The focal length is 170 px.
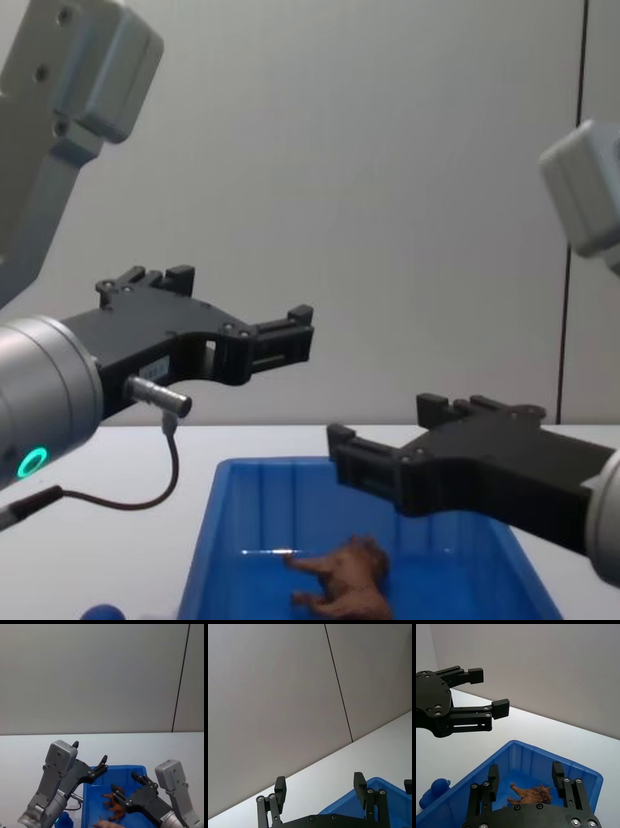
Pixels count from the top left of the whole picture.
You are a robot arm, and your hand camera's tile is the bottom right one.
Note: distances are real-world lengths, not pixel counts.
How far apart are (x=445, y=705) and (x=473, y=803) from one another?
0.086 metres

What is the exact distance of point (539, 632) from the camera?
0.497 metres

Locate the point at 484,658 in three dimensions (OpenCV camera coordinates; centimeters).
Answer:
(-12.8, -26.0, 64.0)

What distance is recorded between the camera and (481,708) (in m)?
0.163

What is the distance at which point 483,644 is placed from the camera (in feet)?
2.029

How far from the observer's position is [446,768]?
374 millimetres

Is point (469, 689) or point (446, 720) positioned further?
point (469, 689)

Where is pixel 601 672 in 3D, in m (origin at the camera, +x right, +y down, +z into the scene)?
(0.227, -0.147, 0.451)

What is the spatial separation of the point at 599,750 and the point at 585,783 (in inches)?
7.62

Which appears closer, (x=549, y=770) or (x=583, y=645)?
(x=549, y=770)

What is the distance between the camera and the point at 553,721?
56.7 cm

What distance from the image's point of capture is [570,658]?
1.574 ft

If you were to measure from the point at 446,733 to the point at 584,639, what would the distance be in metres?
0.447

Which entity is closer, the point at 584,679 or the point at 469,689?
the point at 584,679

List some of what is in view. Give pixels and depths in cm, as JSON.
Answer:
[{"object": "brown doll", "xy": [532, 795], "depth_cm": 27.4}]

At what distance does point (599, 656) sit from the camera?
0.439 meters

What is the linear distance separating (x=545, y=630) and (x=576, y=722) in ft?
0.970

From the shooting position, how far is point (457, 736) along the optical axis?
47.5 cm
